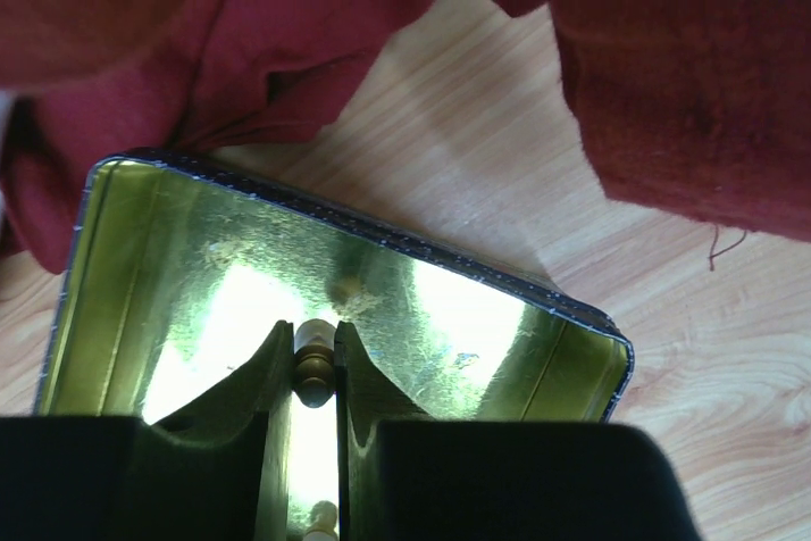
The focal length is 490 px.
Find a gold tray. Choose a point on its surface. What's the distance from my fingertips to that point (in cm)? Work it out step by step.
Where the fingertips would meet: at (317, 334), depth ~ 14.9 cm
Gold tray: at (216, 255), depth ~ 19.2 cm
Ahead = object depth - fingertip depth = 19.2 - 14.9 = 4.3 cm
Right of the fingertips ~ -4.2 cm
Down from the fingertips ~ -2.5 cm
Distance = sqrt(ahead**2 + right**2 + down**2) = sqrt(4.3**2 + (-4.2)**2 + (-2.5)**2) = 6.5 cm
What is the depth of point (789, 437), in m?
0.189
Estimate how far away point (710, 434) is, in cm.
19.2
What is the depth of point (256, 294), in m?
0.196
